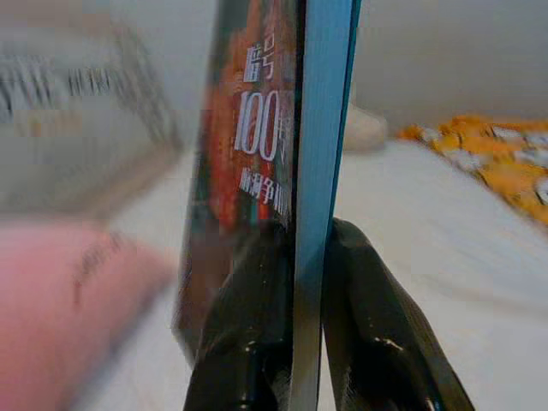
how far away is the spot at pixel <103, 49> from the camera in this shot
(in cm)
84.6 cm.

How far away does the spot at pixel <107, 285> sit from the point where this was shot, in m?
0.334 m.

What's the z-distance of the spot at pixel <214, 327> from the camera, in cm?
6.3 cm.

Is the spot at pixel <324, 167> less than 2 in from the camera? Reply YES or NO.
NO.

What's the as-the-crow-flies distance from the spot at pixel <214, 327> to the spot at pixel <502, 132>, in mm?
1341 mm.

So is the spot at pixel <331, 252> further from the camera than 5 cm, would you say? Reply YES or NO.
YES.

